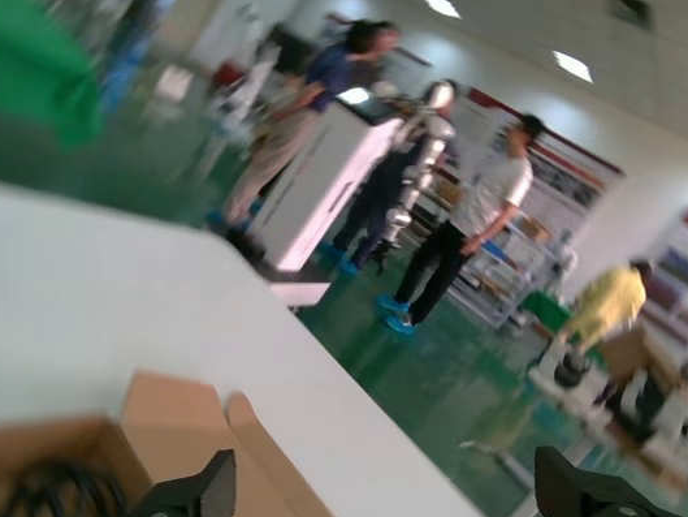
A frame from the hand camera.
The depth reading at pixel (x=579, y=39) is 4.10 m.
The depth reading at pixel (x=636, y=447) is 1.39 m.
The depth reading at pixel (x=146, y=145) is 3.56 m.
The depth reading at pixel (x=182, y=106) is 5.02 m.
